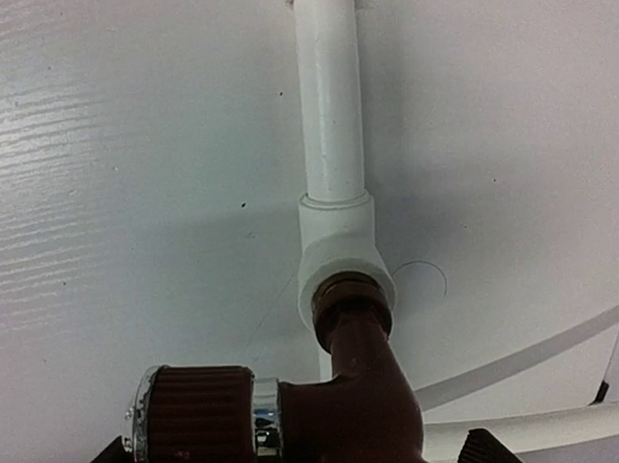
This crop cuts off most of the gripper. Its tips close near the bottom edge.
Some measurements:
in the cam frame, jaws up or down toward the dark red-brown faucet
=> up
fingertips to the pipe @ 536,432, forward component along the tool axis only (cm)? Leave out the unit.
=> 8.0
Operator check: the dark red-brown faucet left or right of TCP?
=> left
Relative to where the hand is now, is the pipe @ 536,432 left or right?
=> right
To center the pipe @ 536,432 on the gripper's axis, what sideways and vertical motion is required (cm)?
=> right by 14.5, then down by 11.1
